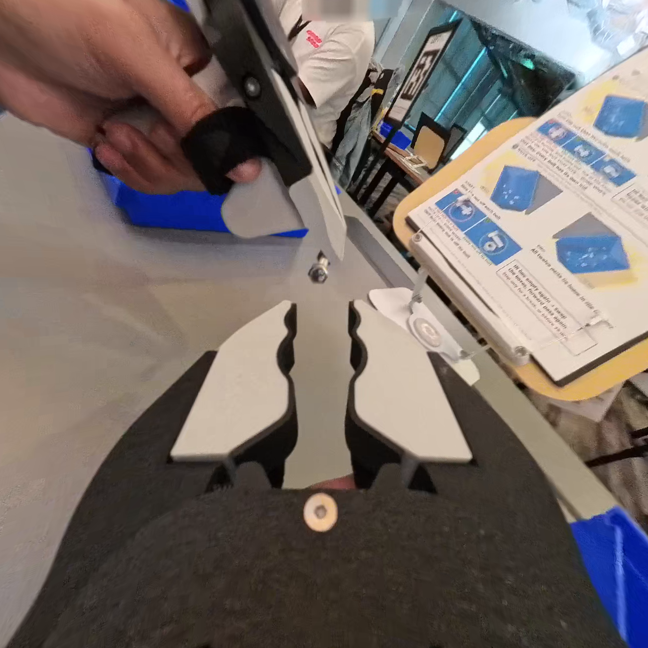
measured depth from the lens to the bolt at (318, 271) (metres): 0.153
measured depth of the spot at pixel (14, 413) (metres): 0.164
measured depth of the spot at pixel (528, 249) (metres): 0.338
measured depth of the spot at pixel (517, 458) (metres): 0.062
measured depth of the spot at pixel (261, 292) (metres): 0.348
